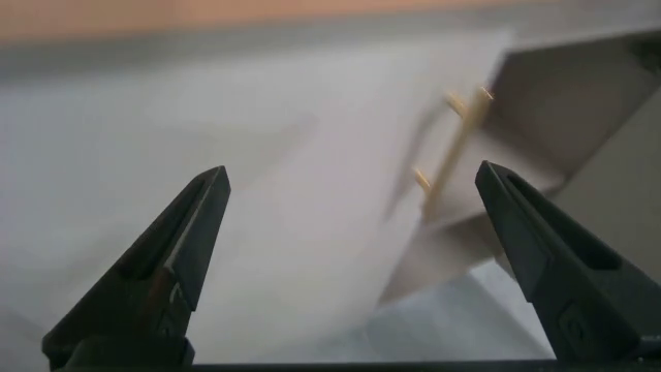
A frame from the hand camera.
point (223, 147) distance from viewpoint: 6.5 in
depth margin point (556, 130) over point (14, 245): 17.3 in
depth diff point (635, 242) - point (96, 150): 15.7 in
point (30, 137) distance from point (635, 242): 28.9 in
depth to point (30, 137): 4.8 in
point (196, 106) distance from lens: 5.6 in
